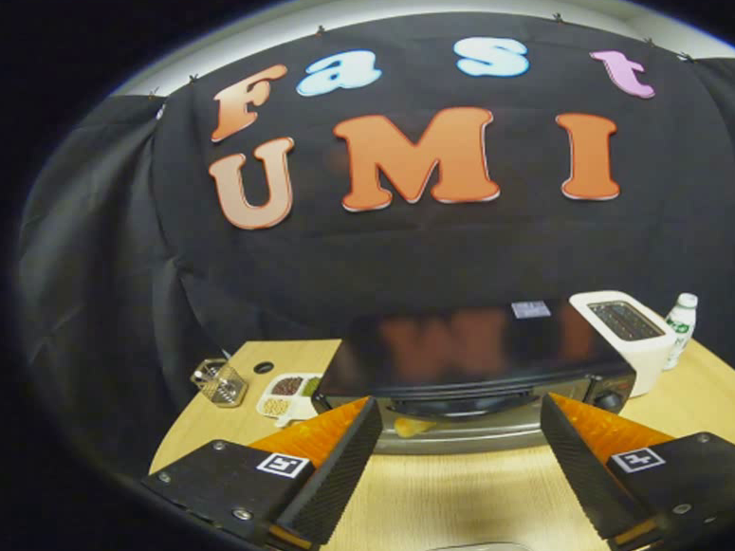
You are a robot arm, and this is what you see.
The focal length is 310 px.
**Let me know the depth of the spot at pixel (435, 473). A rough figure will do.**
around 0.33 m

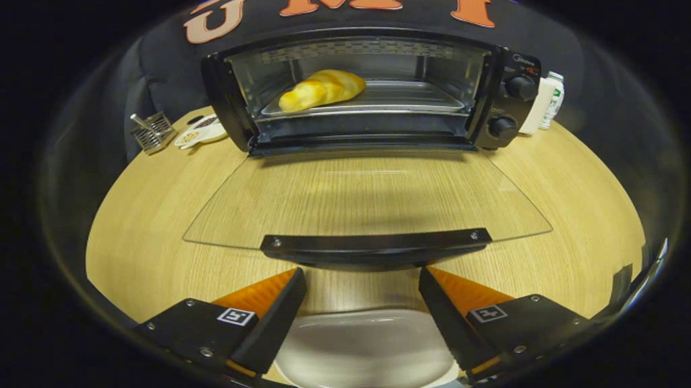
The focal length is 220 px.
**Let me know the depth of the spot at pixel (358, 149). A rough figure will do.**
around 0.26 m

